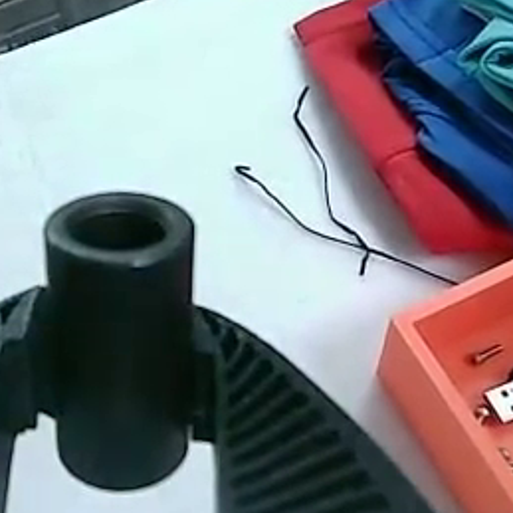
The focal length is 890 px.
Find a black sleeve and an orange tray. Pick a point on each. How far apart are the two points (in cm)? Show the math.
Black sleeve: at (117, 315), depth ≈ 12.6 cm
Orange tray: at (496, 315), depth ≈ 32.1 cm
Offset in the image plane ≈ 13.2 cm
Depth offset = 32.1 − 12.6 = 19.5 cm
Straight-line distance = √(offset in the image plane² + depth offset²) = √(13.2² + 19.5²) = 23.5 cm
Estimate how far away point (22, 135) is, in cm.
41.7
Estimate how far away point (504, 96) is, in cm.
33.3
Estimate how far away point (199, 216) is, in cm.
38.1
